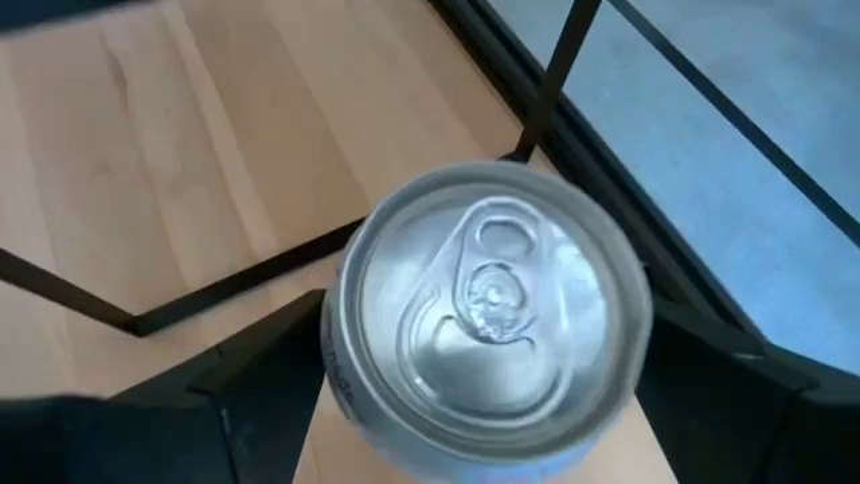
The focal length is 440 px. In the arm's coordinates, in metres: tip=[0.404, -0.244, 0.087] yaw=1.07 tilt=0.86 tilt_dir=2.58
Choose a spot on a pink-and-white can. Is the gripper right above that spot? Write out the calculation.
Pink-and-white can: pixel (491, 291)
Where the gripper would land: (471, 316)
Error right in the picture ≈ -0.001 m
Error up in the picture ≈ -0.004 m
Picture right, in the arm's axes = (cos(yaw), sin(yaw)) = (cos(1.07), sin(1.07)) = (0.480, 0.877)
Picture up, in the arm's axes = (-sin(yaw), cos(yaw)) = (-0.877, 0.480)
Move = error right × picture right + error up × picture up = -0.001 × (0.480, 0.877) + (-0.004) × (-0.877, 0.480) = (0.003, -0.003) m
Goal = tip + move = (0.404, -0.244) + (0.003, -0.003) = (0.407, -0.247) m
Distance to move = √(0.003² + (-0.003)²) = 0.004 m
Lined up (within 0.02 m)? 0.004 < 0.02, so yes
